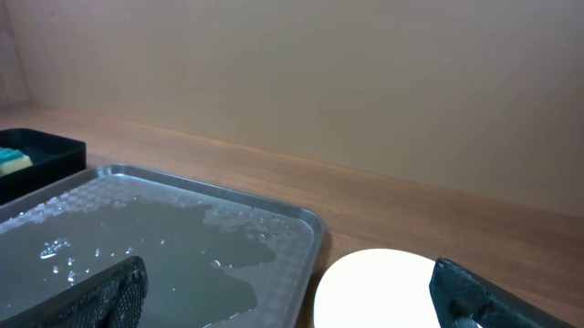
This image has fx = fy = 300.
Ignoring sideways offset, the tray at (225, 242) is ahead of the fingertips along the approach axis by 0.232 meters.
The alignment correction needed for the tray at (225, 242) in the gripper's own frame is 0.084 meters left and 0.181 meters down.
